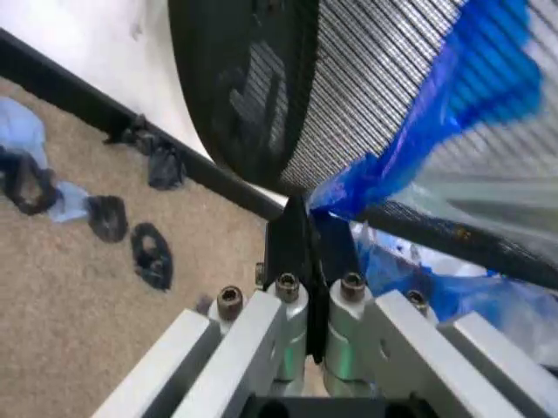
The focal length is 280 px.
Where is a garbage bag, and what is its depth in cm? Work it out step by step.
Position in the image: (152, 254)
Edges: (134, 259), (171, 254)
Size in the image = √((171 - 134)² + (259 - 254)²) = 37 px
Real size ≈ 5.7 cm
Depth = focal length · real size / size in the image = 280 · 5.7 / 37 = 43.1 cm
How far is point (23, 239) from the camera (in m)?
0.316
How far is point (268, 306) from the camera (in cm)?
7.9
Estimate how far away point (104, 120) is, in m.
0.428
